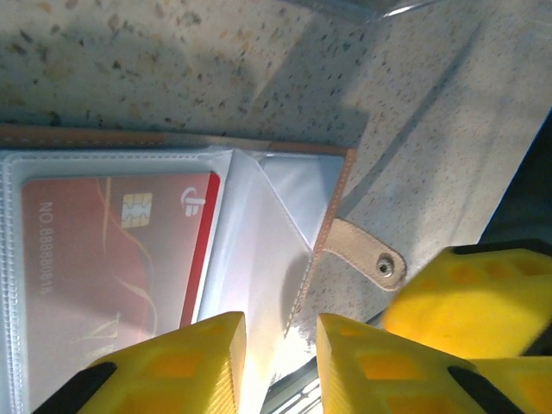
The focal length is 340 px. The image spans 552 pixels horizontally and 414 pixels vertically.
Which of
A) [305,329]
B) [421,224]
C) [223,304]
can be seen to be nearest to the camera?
[223,304]

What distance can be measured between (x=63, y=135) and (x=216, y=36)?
0.051 meters

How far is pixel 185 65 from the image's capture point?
3.83 inches

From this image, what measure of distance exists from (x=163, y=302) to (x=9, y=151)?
6.8 cm

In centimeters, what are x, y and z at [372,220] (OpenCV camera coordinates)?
(6.7, 1.0, 23.3)

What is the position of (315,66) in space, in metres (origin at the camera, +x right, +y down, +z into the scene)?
(0.015, -0.055, 0.131)

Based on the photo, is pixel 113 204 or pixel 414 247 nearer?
pixel 113 204

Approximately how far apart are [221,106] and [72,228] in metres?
0.058

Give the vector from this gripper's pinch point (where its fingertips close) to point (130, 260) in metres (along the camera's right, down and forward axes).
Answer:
(-0.046, -0.018, 0.009)

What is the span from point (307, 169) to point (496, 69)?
0.218m

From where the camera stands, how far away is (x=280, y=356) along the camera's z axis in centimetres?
23.5

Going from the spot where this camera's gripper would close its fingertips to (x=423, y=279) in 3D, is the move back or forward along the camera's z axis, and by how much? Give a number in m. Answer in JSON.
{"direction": "forward", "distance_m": 0.024}

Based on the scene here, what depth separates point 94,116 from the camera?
0.087 meters

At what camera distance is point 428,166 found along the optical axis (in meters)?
0.257

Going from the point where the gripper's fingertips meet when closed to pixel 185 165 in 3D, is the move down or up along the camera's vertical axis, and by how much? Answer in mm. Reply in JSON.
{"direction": "up", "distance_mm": 47}

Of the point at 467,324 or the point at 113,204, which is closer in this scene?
the point at 113,204

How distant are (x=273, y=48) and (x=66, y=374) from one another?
12.6 centimetres

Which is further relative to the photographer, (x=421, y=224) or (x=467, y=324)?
(x=421, y=224)

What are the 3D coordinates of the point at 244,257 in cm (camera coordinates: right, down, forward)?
(-1.3, 2.1, 14.1)

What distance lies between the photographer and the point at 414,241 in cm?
32.1

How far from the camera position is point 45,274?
87 millimetres

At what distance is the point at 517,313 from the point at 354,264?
0.267 feet

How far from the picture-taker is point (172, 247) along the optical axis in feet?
0.362

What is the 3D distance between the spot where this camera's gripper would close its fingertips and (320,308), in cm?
15.8

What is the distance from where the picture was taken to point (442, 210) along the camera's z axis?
336 mm

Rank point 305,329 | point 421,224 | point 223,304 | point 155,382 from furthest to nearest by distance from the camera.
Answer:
1. point 421,224
2. point 305,329
3. point 223,304
4. point 155,382

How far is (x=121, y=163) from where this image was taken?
0.089m
